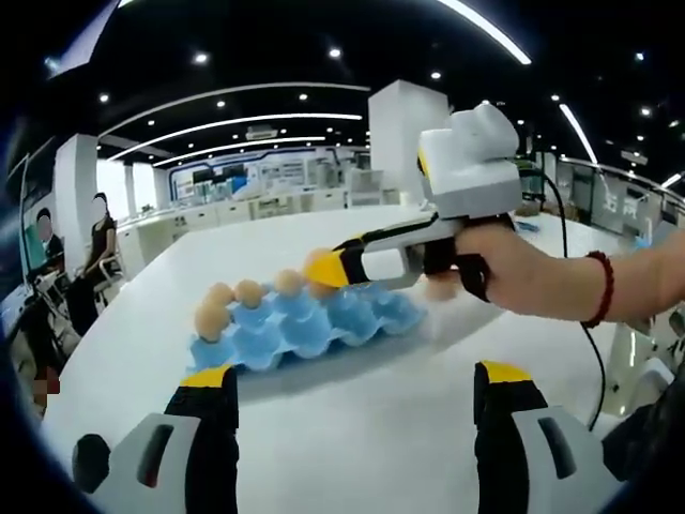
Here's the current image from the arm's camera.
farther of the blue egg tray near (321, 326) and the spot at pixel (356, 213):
spot at pixel (356, 213)
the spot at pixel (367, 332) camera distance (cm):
21.0
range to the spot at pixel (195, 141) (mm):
4657
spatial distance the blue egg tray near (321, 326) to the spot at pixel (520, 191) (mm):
207
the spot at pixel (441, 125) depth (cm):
320.7
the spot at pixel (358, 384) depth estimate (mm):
179
